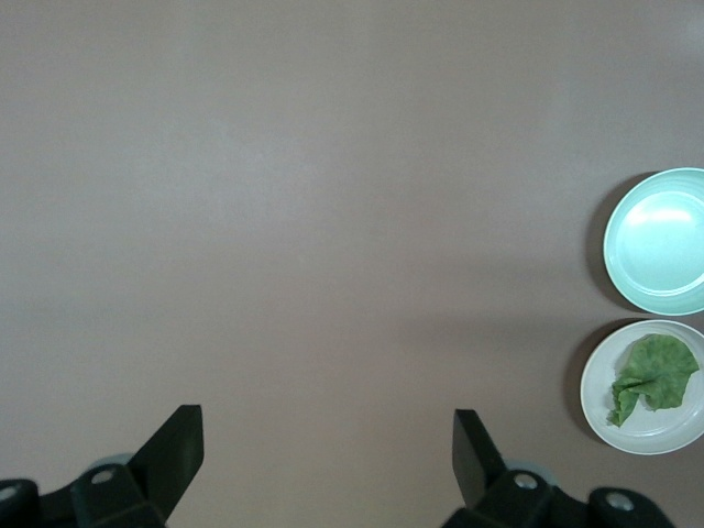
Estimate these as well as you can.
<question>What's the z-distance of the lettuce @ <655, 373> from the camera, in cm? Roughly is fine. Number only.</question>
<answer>60</answer>
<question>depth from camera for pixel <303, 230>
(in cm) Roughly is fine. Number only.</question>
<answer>61</answer>
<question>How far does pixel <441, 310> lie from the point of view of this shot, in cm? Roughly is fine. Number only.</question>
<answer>61</answer>
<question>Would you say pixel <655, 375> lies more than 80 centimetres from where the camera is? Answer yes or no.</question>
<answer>no</answer>
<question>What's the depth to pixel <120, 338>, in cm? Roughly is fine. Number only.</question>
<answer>63</answer>
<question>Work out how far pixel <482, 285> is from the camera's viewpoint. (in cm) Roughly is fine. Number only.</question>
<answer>61</answer>
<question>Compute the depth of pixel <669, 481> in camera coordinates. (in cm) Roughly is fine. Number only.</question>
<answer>63</answer>
